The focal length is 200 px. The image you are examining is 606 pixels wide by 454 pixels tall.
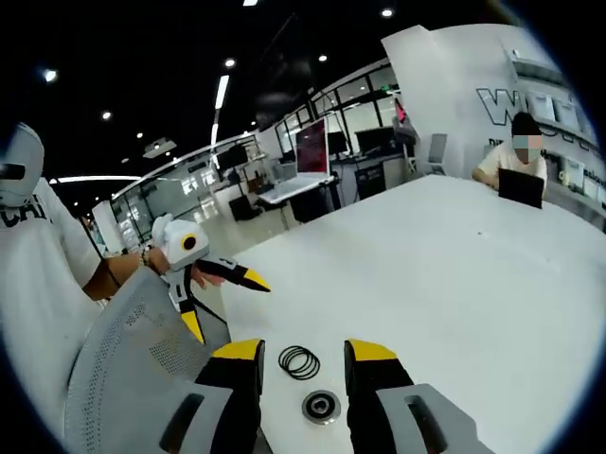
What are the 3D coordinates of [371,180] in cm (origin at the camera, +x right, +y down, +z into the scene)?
(77.1, -72.4, 214.3)

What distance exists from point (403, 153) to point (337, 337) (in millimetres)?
2551

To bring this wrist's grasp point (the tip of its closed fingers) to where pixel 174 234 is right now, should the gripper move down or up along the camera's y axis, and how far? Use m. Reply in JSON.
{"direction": "up", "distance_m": 0.075}

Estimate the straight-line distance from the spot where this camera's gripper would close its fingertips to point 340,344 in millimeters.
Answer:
153

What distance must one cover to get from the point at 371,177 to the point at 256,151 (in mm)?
3899

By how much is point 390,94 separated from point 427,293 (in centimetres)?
378.7

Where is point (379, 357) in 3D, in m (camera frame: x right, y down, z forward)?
(0.034, 0.053, 0.077)

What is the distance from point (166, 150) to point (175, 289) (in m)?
5.50

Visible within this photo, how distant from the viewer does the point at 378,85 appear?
103.59 inches

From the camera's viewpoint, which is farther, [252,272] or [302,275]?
[302,275]

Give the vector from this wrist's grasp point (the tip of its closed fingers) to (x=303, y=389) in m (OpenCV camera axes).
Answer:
(-0.006, 0.118, 0.073)

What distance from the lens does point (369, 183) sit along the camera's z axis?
7.065ft

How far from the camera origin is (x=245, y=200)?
368.0cm

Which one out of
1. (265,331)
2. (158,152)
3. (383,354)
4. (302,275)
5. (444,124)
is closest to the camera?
(383,354)

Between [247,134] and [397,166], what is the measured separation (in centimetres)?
466.2

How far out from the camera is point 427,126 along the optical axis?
1751 millimetres

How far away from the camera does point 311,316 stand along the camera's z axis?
31.1cm

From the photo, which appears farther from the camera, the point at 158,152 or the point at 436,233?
the point at 158,152

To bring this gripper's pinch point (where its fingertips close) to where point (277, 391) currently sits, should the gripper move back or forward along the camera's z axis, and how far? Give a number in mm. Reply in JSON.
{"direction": "forward", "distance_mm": 76}

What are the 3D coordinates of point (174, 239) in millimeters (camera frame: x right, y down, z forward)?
(-195, -4, 254)

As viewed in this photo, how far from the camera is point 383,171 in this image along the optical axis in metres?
2.14

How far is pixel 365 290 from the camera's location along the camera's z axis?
33.2 centimetres

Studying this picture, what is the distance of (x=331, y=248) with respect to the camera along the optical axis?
19.45 inches

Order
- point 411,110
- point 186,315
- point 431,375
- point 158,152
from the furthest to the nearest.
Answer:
point 158,152
point 411,110
point 186,315
point 431,375

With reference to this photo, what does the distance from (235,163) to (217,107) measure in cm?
121.8

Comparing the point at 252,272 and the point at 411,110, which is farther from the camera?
the point at 411,110

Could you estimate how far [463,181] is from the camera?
747mm
